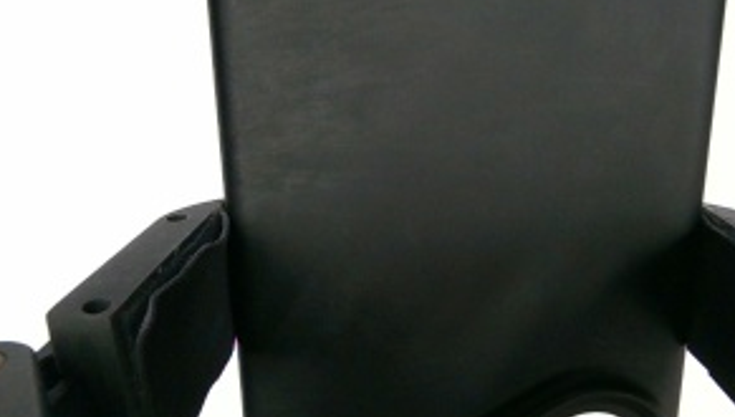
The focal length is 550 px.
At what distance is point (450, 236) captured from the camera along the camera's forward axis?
0.077 m

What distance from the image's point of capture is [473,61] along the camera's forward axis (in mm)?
73

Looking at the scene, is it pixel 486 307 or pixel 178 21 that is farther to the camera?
pixel 178 21

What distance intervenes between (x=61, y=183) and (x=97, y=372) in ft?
0.515

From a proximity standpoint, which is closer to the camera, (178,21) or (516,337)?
(516,337)

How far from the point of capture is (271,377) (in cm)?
8.5

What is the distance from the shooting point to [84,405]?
2.67 inches

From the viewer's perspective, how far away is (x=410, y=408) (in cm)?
8.4

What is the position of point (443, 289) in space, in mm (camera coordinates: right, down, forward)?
(11, 12, 80)

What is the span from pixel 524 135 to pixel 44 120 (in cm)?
18.2

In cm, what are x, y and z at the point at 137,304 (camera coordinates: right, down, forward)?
(-2.7, 1.1, 6.8)

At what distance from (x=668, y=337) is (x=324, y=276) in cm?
5.6

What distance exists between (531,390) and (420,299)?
2.5 centimetres

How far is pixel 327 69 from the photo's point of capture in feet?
0.244

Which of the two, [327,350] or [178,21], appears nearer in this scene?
[327,350]

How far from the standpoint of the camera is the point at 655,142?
74 millimetres

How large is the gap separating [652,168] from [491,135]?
0.024 m

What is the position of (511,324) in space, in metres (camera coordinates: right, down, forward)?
(0.022, 0.018, 0.081)

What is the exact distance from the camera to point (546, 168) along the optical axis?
75 mm

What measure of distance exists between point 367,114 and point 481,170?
0.68 inches

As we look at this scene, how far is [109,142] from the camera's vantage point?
0.651 ft
